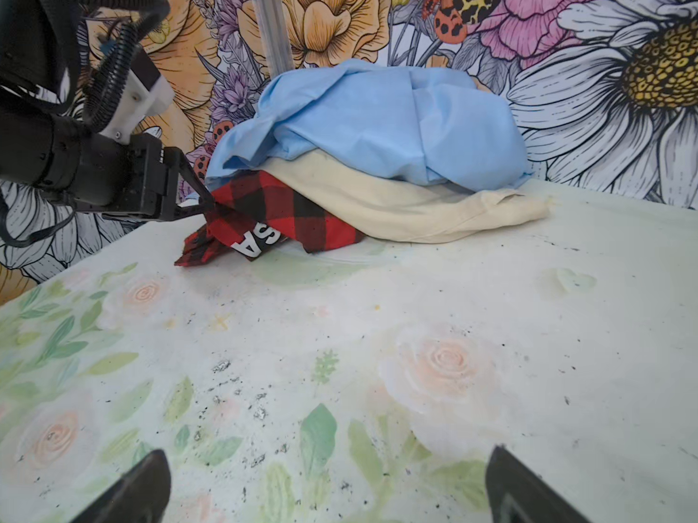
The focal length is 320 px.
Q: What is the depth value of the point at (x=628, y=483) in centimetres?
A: 20.8 centimeters
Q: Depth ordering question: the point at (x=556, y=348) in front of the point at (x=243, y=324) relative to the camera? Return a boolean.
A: true
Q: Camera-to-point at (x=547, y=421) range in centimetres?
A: 24.0 centimeters
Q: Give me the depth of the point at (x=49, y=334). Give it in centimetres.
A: 37.2 centimeters
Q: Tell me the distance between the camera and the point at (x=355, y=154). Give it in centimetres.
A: 39.5 centimeters
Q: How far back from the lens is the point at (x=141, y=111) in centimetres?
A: 29.0 centimeters
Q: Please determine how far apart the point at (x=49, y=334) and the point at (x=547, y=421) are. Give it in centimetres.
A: 54.4 centimeters
